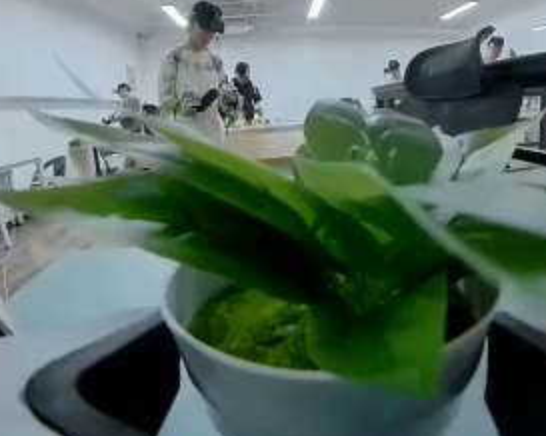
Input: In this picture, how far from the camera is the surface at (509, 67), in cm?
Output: 49.0 cm
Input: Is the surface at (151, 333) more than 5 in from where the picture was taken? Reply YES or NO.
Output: NO
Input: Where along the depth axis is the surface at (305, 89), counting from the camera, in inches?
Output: 229.6 in
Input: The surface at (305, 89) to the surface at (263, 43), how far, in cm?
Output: 134.3 cm
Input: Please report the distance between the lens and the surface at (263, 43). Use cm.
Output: 567.6 cm
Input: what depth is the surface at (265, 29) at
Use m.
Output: 5.591 m
